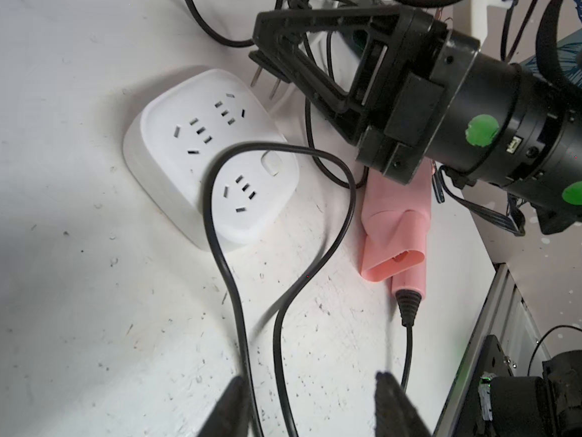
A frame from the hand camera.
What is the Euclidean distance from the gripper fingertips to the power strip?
165 mm from the fingertips.
